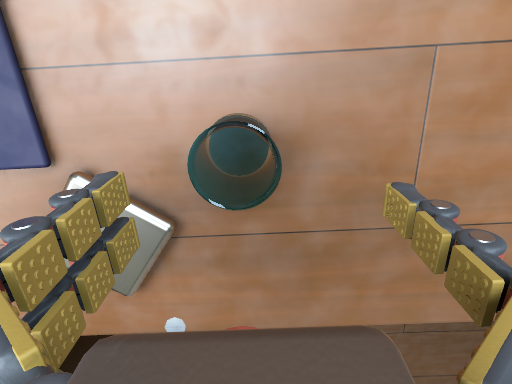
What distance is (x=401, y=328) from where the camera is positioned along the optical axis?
1.341m

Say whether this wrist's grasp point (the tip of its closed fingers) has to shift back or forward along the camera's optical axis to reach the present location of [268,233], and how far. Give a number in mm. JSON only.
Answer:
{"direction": "forward", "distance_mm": 102}

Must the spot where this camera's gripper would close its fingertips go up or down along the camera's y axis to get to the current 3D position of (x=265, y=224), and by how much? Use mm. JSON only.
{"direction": "down", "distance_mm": 21}

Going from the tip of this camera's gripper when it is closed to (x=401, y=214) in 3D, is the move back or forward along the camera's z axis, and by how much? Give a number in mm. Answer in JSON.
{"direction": "back", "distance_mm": 23}

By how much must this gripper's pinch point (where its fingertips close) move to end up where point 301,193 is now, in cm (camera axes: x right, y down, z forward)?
(3.6, -0.5, 8.7)

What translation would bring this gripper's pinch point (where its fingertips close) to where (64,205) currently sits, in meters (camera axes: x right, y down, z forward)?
(-0.077, -0.001, -0.043)

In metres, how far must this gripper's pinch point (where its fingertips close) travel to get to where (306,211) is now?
0.103

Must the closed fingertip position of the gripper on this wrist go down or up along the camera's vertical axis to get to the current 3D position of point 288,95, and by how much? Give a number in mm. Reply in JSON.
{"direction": "up", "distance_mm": 75}

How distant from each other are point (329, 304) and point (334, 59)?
21.6 centimetres

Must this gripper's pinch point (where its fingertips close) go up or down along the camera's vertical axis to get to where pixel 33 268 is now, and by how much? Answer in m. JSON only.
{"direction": "down", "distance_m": 0.017}

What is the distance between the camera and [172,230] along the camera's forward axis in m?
0.258

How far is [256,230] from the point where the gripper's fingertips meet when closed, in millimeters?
105

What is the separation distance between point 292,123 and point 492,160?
0.158 meters

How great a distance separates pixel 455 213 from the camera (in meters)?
0.130

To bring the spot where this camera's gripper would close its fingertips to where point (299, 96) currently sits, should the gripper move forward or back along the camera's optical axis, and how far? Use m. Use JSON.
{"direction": "forward", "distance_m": 0.057}

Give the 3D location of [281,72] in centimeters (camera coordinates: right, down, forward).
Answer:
(1.8, -8.3, 22.0)

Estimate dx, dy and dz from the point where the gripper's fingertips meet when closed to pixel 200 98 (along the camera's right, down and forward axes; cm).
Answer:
(-4.0, -7.3, 5.8)

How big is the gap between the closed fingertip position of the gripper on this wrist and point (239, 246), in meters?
0.116

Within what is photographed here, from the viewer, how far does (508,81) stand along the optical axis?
0.221m

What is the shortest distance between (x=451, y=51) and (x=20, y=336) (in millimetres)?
264
